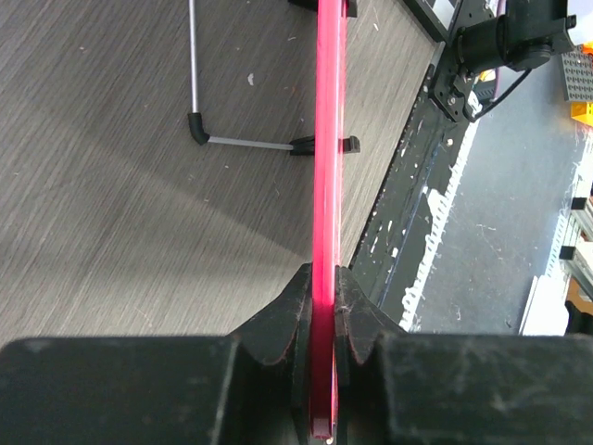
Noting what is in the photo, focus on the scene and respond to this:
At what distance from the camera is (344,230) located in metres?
0.432

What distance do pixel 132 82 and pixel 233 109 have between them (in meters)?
0.082

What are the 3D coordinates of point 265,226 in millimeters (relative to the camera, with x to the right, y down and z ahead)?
(-28, 4, 375)

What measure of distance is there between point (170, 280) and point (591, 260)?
0.930 meters

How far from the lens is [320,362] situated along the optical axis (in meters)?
0.096

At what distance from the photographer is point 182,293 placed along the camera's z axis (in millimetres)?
333

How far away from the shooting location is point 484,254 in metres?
0.597

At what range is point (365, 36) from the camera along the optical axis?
0.442 m

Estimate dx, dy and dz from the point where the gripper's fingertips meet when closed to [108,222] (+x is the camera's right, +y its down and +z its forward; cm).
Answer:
(-14.5, -1.9, 15.2)

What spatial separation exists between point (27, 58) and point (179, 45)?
10.3 centimetres

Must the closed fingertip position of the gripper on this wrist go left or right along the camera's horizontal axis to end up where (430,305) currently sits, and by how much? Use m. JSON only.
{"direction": "right", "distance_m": 0.169}

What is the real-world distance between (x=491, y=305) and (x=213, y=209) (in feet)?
1.600

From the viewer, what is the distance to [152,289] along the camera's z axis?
320 mm

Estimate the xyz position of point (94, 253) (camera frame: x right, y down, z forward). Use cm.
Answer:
(-14.3, 2.2, 29.6)

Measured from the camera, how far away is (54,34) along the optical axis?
27.9 centimetres

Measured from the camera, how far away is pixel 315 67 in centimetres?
40.2

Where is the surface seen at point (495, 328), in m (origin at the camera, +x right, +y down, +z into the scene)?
(0.324, 0.173, 0.624)

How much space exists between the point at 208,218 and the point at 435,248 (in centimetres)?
32.0

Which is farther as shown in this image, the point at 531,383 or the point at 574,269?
the point at 574,269

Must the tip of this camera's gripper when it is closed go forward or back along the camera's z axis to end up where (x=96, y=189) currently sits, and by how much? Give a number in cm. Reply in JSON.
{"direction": "forward", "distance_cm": 14.7}

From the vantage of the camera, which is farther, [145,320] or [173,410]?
[145,320]

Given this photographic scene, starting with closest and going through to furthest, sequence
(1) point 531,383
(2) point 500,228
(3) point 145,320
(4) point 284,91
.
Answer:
(1) point 531,383, (3) point 145,320, (4) point 284,91, (2) point 500,228

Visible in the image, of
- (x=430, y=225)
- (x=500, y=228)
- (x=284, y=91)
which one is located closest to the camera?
(x=284, y=91)

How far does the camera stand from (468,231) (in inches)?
22.36

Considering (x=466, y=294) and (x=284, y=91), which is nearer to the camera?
(x=284, y=91)

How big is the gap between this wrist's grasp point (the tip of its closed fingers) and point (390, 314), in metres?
0.355

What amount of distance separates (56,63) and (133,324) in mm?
190
